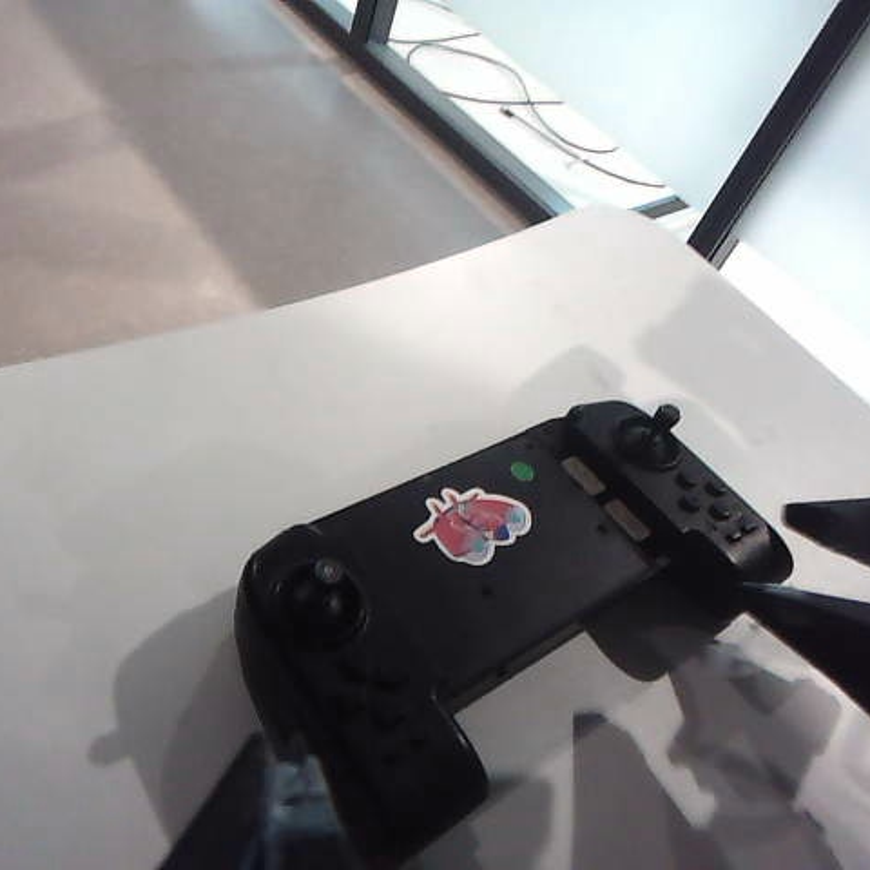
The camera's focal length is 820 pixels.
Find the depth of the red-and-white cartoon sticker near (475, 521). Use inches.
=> The red-and-white cartoon sticker near (475, 521) sits about 12.5 in away.
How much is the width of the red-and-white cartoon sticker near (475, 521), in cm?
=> About 3.4 cm.
